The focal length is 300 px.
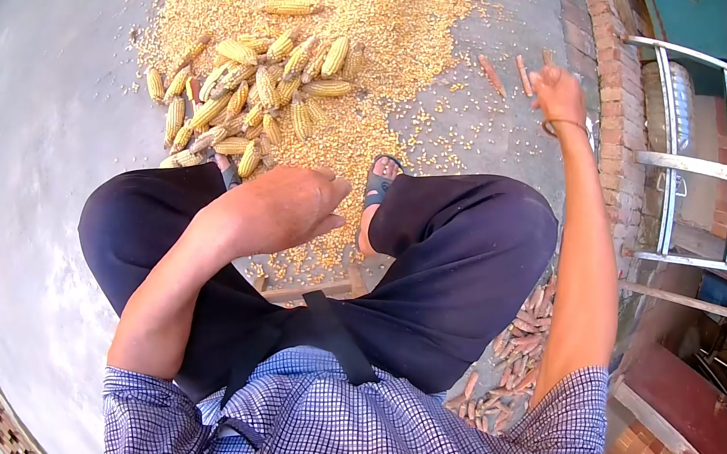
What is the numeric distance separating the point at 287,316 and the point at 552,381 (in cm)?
35.3

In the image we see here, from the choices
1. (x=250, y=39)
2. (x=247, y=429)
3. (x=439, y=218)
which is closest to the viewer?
(x=247, y=429)

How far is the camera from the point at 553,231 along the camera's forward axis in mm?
286

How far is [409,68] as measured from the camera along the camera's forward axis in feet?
2.182

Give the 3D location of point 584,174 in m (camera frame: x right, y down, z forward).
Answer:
(0.254, -0.065, 0.266)

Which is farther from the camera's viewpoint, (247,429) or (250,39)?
(250,39)

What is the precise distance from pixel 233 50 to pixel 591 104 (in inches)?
44.59

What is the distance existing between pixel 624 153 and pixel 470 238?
92.9cm

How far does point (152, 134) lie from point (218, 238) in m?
0.644

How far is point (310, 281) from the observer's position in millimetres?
759

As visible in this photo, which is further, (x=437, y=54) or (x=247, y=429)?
(x=437, y=54)

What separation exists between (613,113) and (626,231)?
1.446ft

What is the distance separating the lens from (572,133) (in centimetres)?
27.4

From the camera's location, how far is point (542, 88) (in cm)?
31.1

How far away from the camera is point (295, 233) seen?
0.772 ft

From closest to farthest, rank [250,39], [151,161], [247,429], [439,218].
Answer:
[247,429] < [439,218] < [250,39] < [151,161]

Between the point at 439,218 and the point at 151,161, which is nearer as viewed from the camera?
the point at 439,218

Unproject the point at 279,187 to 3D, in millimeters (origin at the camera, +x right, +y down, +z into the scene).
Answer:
(-69, -33, 236)

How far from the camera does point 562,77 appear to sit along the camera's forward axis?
0.956ft

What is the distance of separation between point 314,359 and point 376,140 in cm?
53.2

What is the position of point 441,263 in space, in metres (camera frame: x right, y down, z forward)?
(0.093, 0.043, 0.344)

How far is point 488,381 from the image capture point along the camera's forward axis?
0.958m

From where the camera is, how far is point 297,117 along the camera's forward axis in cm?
61.5
